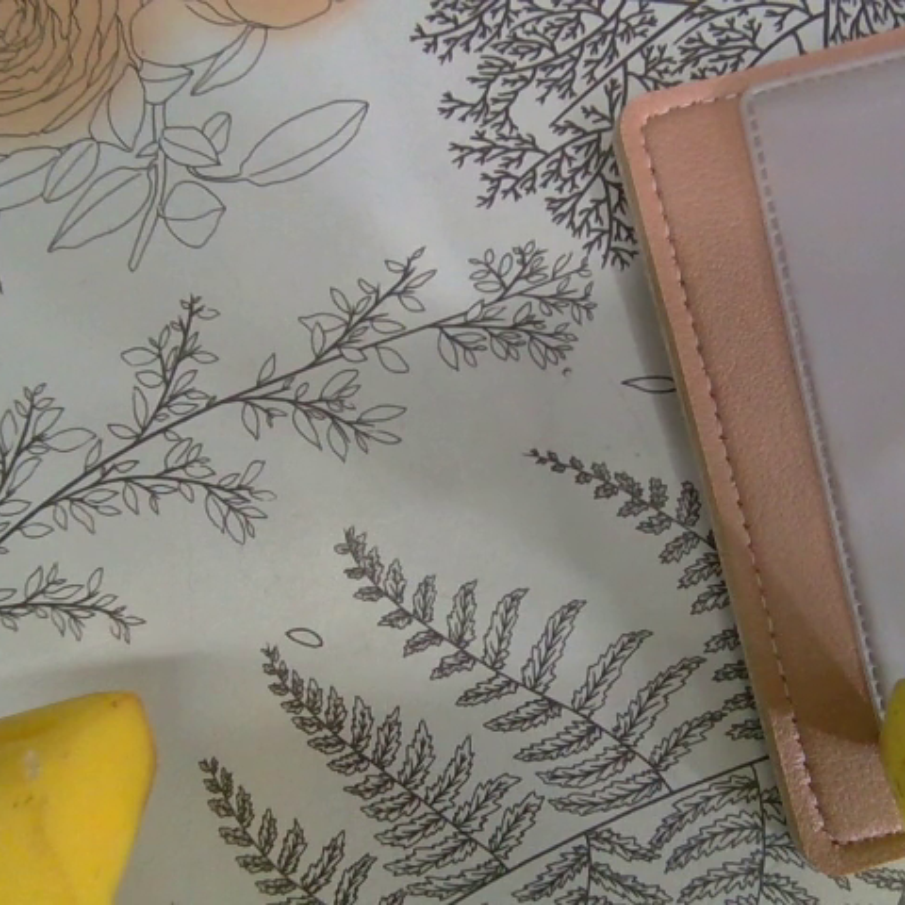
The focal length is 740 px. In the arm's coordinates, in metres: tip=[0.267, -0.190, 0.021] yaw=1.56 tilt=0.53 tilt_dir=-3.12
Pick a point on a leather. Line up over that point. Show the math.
Leather: at (687, 149)
Spot straight below the gripper: (517, 707)
Error right in the picture ≈ 0.024 m
Error up in the picture ≈ 0.076 m
Picture right, in the arm's axes = (cos(yaw), sin(yaw)) = (cos(1.56), sin(1.56)) = (0.011, 1.000)
Picture up, in the arm's axes = (-sin(yaw), cos(yaw)) = (-1.000, 0.011)
Move = error right * picture right + error up * picture up = 0.024 * (0.011, 1.000) + 0.076 * (-1.000, 0.011) = (-0.076, 0.025) m
Goal = tip + move = (0.267, -0.190) + (-0.076, 0.025) = (0.191, -0.165) m
Distance to move = sqrt((-0.076)^2 + 0.025^2) = 0.080 m
Already lined up (within 0.02 m)? 0.080 >= 0.02, so no
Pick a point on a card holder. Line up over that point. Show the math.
Card holder: at (870, 212)
Spot straight below the gripper: (517, 707)
Error right in the picture ≈ 0.049 m
Error up in the picture ≈ 0.068 m
Picture right, in the arm's axes = (cos(yaw), sin(yaw)) = (cos(1.56), sin(1.56)) = (0.011, 1.000)
Picture up, in the arm's axes = (-sin(yaw), cos(yaw)) = (-1.000, 0.011)
Move = error right * picture right + error up * picture up = 0.049 * (0.011, 1.000) + 0.068 * (-1.000, 0.011) = (-0.067, 0.050) m
Goal = tip + move = (0.267, -0.190) + (-0.067, 0.050) = (0.200, -0.140) m
Distance to move = sqrt((-0.067)^2 + 0.050^2) = 0.084 m
Already lined up (within 0.02 m)? 0.084 >= 0.02, so no
